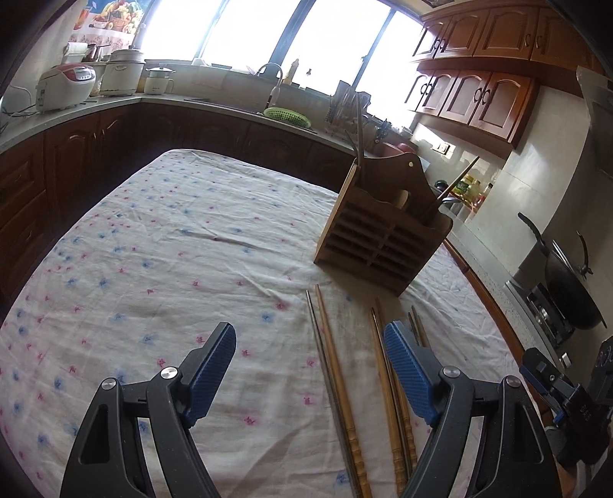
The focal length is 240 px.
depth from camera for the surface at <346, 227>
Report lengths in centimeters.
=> 32.9
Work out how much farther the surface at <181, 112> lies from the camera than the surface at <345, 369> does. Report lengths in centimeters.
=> 83.7
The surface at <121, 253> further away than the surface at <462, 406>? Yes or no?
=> Yes.
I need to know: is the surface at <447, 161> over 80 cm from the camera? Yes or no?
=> Yes.
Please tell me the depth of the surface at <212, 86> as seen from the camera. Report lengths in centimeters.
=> 152.8
